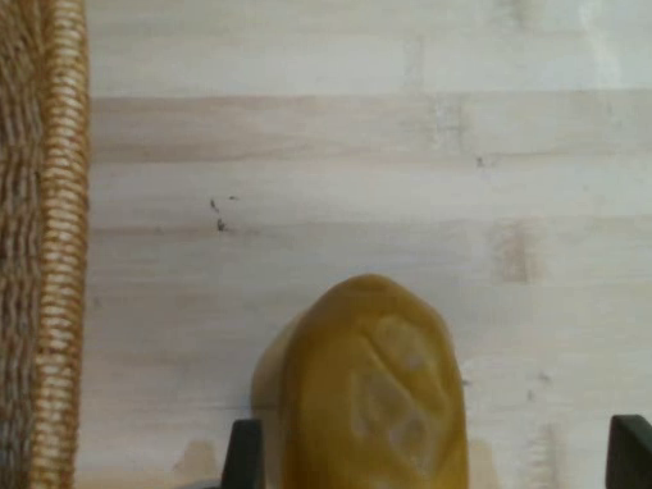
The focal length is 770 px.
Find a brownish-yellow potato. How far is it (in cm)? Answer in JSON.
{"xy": [370, 391], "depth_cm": 20.6}
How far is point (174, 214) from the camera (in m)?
0.268
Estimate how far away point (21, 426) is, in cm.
24.0
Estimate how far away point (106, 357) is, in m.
0.256
